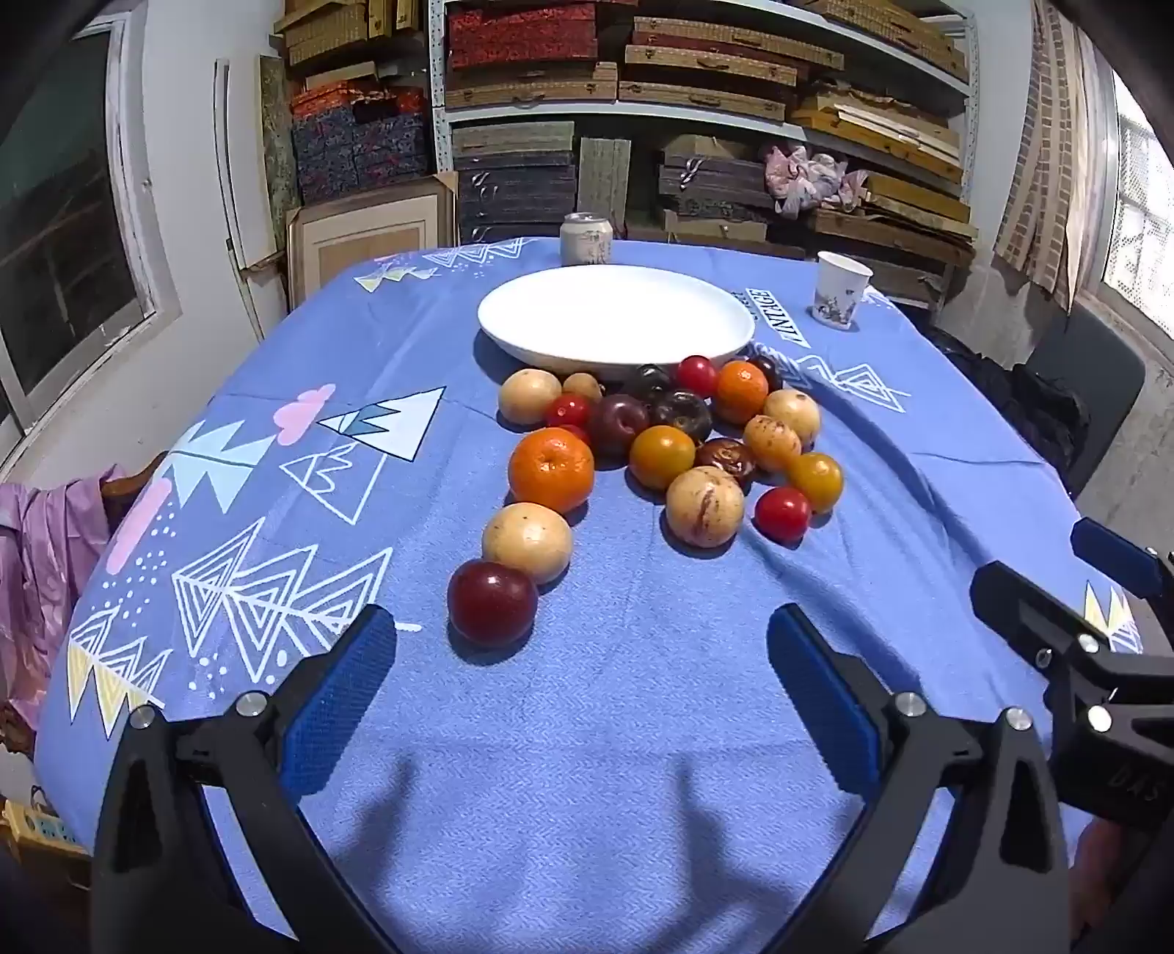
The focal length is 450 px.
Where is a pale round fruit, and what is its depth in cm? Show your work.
Location: (526, 541)
Edges: (489, 521), (570, 559)
Size in the image = √((570 - 489)² + (559 - 521)²) = 89 px
Physical size ≈ 4.3 cm
Distance from the camera = focal length × physical size / size in the image = 450 × 4.3 / 89 = 21.7 cm
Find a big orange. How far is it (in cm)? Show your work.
Location: (550, 470)
Edges: (511, 456), (594, 481)
Size in the image = √((594 - 511)² + (481 - 456)²) = 87 px
Physical size ≈ 4.6 cm
Distance from the camera = focal length × physical size / size in the image = 450 × 4.6 / 87 = 23.8 cm
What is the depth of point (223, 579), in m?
0.211
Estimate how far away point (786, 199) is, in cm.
109.3
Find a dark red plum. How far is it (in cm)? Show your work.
Location: (491, 602)
Edges: (447, 593), (534, 619)
Size in the image = √((534 - 447)² + (619 - 593)²) = 91 px
Physical size ≈ 3.9 cm
Distance from the camera = focal length × physical size / size in the image = 450 × 3.9 / 91 = 19.3 cm
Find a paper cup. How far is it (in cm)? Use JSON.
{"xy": [840, 288], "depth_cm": 43.0}
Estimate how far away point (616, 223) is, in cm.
131.9
